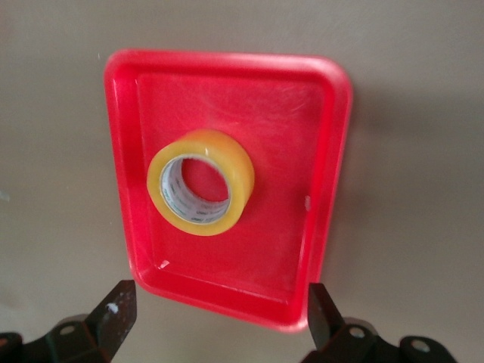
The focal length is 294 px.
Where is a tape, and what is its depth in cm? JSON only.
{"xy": [240, 170], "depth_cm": 31.8}
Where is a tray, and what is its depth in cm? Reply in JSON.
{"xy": [332, 174], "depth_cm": 29.4}
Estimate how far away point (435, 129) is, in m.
0.273
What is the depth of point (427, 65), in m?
0.257
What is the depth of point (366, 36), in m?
0.263
